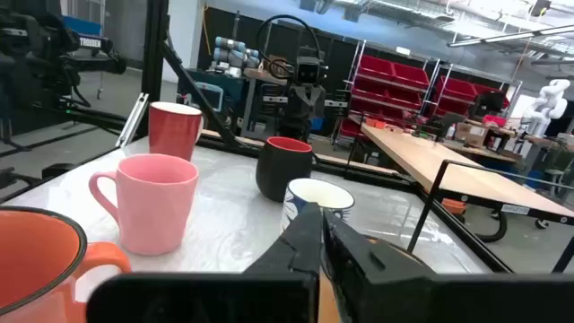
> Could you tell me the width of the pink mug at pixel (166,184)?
116 mm
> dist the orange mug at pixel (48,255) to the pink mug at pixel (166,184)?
113 mm
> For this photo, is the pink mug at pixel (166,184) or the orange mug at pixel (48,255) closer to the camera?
The orange mug
